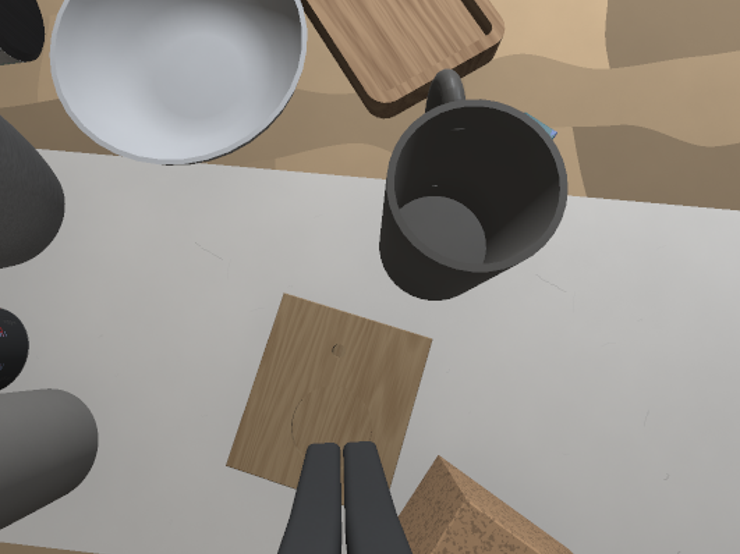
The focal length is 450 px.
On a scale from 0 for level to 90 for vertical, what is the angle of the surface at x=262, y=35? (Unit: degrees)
31 deg
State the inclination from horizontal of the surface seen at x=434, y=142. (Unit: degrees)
90 deg
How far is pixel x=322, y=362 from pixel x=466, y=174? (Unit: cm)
13 cm
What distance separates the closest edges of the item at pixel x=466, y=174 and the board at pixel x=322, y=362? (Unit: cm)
2 cm
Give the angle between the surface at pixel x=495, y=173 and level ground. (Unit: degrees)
90 deg
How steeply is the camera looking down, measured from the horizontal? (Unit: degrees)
82 deg
